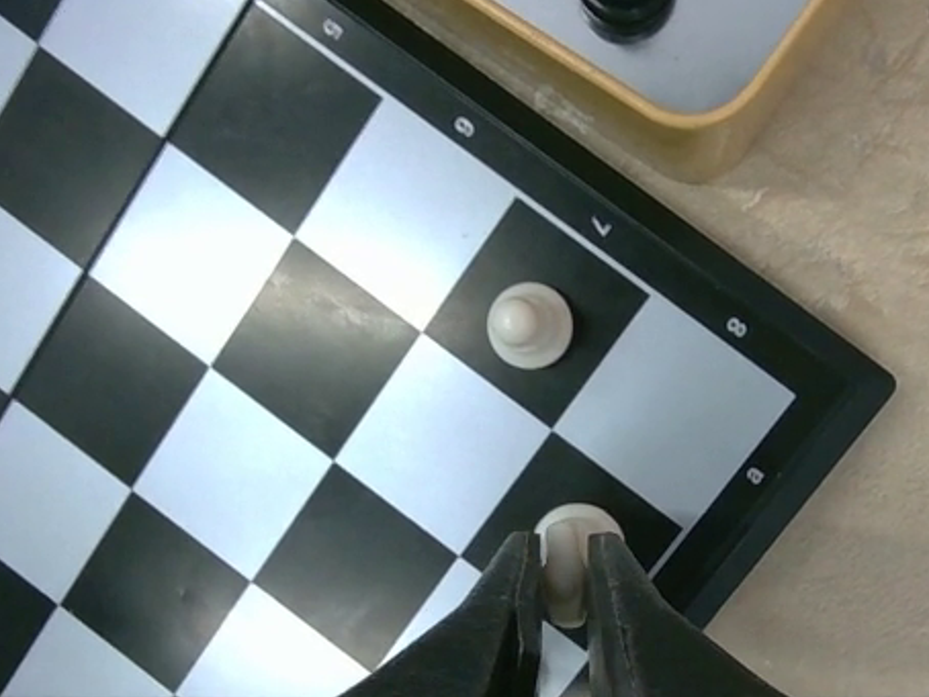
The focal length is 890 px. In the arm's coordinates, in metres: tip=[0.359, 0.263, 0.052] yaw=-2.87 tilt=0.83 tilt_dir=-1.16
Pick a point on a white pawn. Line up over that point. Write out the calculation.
White pawn: pixel (528, 323)
Where the gripper would land: (563, 550)
Error right in the picture: about -0.008 m
Error up in the picture: about 0.039 m
Picture right, in the arm's axes = (cos(yaw), sin(yaw)) = (cos(-2.87), sin(-2.87)) = (-0.963, -0.268)
Picture up, in the arm's axes = (-sin(yaw), cos(yaw)) = (0.268, -0.963)
Move = error right * picture right + error up * picture up = -0.008 * (-0.963, -0.268) + 0.039 * (0.268, -0.963) = (0.018, -0.035) m
New position = tip + move = (0.359, 0.263) + (0.018, -0.035) = (0.377, 0.228) m
Length of the move = sqrt(0.018^2 + (-0.035)^2) = 0.039 m
Already lined up (within 0.02 m)? 0.039 >= 0.02, so no
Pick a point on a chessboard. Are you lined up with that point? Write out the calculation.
Chessboard: pixel (125, 444)
Where the gripper would land: (563, 550)
Error right in the picture: about -0.094 m
Error up in the picture: about 0.016 m
Picture right, in the arm's axes = (cos(yaw), sin(yaw)) = (cos(-2.87), sin(-2.87)) = (-0.963, -0.268)
Picture up, in the arm's axes = (-sin(yaw), cos(yaw)) = (0.268, -0.963)
Move = error right * picture right + error up * picture up = -0.094 * (-0.963, -0.268) + 0.016 * (0.268, -0.963) = (0.095, 0.010) m
New position = tip + move = (0.359, 0.263) + (0.095, 0.010) = (0.454, 0.273) m
Length of the move = sqrt(0.095^2 + 0.010^2) = 0.096 m
Lined up (within 0.02 m)? 0.096 >= 0.02, so no
